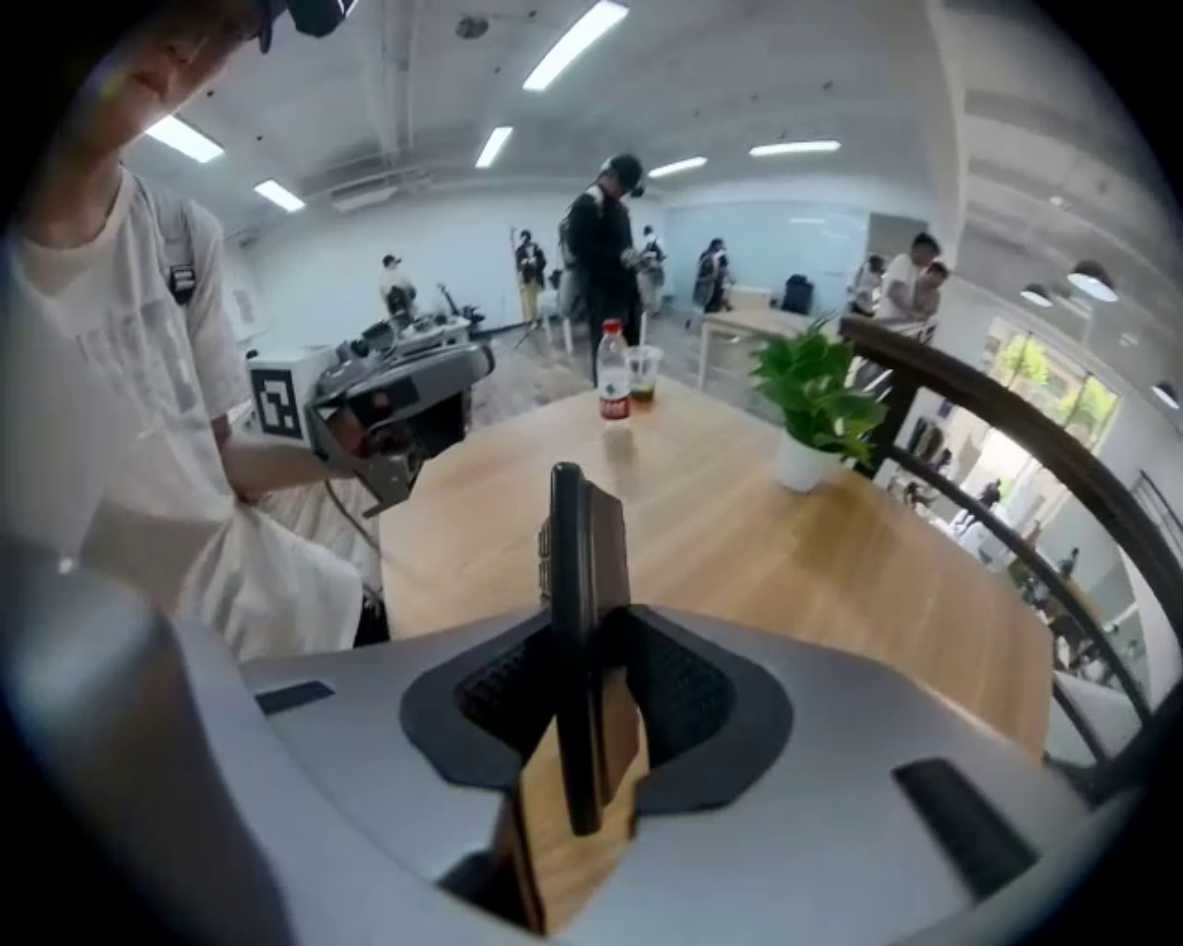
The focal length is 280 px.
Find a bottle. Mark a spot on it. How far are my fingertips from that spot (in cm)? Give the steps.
Where the fingertips would meet: pixel (580, 600), depth ≈ 10.7 cm
Bottle: pixel (614, 350), depth ≈ 46.9 cm
Ahead = object depth − fingertip depth = 46.9 − 10.7 = 36.2 cm
Right of the fingertips ≈ 3.7 cm
Down from the fingertips ≈ -26.4 cm
Straight-line distance = √(ahead² + right² + down²) = √(36.2² + 3.7² + (-26.4)²) = 45.0 cm
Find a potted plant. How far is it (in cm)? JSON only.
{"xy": [803, 372], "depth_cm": 33.7}
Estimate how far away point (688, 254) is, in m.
4.238
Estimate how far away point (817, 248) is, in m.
2.918
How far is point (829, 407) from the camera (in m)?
0.314
